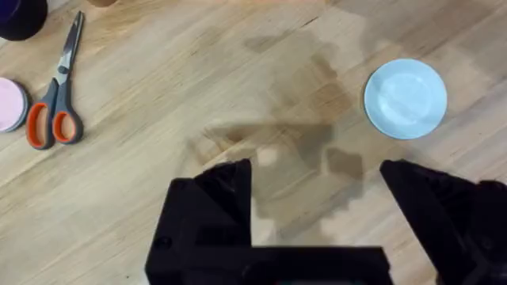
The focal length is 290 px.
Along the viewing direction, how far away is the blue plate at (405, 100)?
41.1 cm
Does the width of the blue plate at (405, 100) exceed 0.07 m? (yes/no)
Yes
